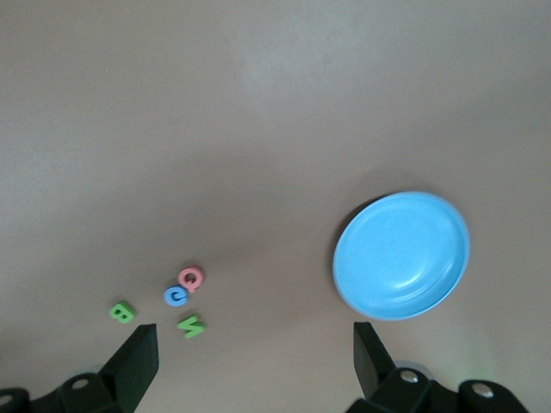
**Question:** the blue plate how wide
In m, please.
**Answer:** 0.201

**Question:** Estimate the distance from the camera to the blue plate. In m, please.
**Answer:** 0.496

